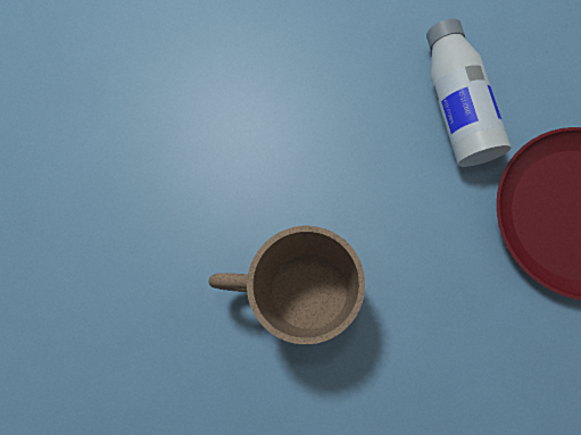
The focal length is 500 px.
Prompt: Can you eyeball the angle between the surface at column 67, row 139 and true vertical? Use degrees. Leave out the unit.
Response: 90

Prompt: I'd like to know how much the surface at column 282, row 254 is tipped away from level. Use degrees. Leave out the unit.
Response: 83

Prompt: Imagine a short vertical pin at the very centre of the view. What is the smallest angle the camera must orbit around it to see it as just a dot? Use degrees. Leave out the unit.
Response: 13

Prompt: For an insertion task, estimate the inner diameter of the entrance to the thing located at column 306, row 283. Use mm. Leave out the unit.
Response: 70

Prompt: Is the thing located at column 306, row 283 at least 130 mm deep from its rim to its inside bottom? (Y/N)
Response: N

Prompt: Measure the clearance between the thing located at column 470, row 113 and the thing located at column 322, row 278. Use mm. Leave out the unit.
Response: 119

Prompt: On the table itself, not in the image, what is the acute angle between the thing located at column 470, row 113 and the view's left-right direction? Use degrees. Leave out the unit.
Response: 77

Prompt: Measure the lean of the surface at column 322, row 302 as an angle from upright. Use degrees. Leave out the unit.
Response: 90

